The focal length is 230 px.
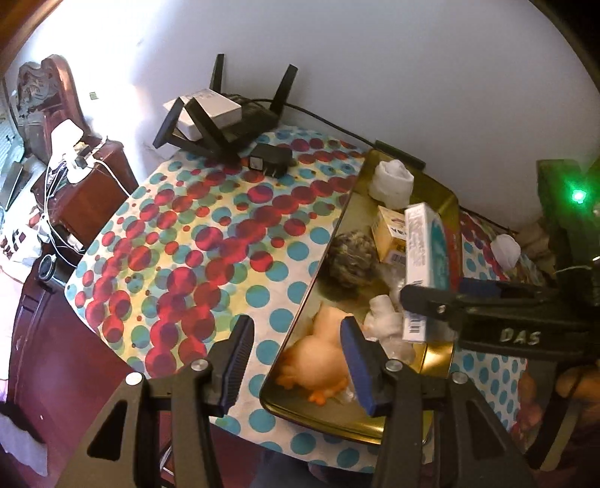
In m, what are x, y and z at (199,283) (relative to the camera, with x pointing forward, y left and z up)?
(0.221, 0.100, -0.026)

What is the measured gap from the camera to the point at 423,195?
0.996 ft

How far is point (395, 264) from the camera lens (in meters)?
0.208

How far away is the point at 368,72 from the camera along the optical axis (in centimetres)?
25.5

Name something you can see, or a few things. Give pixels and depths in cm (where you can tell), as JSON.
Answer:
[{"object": "orange toy", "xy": [319, 360], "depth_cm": 15.8}, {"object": "brown woven ball", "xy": [353, 259], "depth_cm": 19.6}, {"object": "rolled white cloth", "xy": [390, 180], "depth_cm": 25.7}, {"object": "yellow box", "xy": [390, 233], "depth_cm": 19.9}, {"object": "gold metal tray", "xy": [338, 233]}, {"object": "black power adapter", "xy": [270, 161], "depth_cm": 28.1}]

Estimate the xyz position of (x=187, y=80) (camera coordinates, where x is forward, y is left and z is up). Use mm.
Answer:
(352, 240, 394)

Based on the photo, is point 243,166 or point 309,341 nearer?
point 309,341

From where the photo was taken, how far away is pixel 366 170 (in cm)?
30.9

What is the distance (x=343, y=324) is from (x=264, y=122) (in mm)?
339

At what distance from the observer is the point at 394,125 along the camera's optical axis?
313mm

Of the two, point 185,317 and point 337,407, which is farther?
point 185,317

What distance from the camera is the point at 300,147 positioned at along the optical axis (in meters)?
0.341

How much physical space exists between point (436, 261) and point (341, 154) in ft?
0.872

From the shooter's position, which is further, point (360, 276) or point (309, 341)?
point (360, 276)

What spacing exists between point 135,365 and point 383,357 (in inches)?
8.80

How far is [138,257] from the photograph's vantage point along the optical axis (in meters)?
0.222

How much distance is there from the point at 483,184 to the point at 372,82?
270mm

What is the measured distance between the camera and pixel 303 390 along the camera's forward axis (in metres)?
0.184
